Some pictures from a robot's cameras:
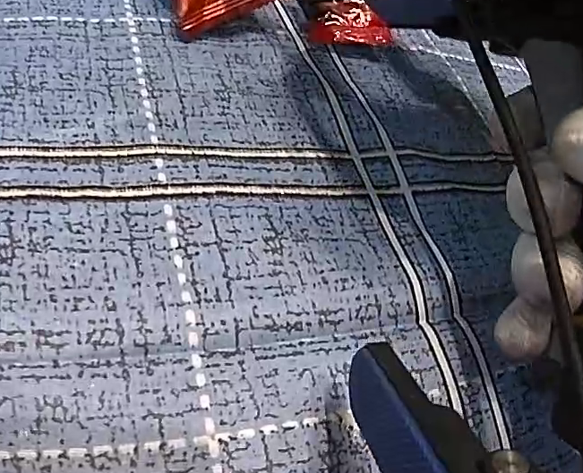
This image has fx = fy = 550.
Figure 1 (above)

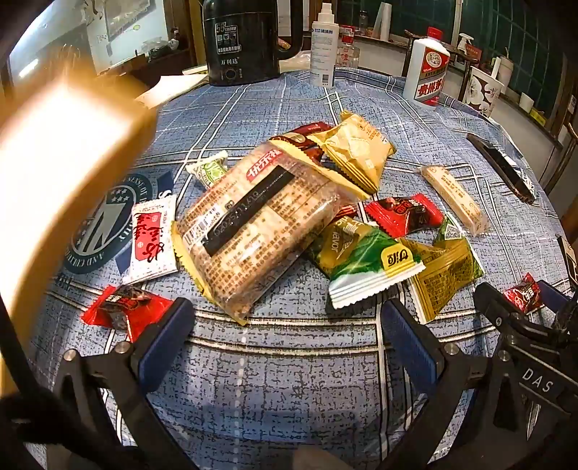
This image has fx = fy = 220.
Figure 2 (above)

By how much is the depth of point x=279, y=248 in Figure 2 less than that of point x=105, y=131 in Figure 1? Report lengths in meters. 0.060 meters
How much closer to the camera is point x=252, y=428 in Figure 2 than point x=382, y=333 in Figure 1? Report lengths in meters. 0.079 meters
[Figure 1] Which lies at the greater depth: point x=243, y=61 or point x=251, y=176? point x=243, y=61
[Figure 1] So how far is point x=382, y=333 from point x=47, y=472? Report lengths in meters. 0.094 meters
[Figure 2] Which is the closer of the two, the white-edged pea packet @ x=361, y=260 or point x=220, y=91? the white-edged pea packet @ x=361, y=260
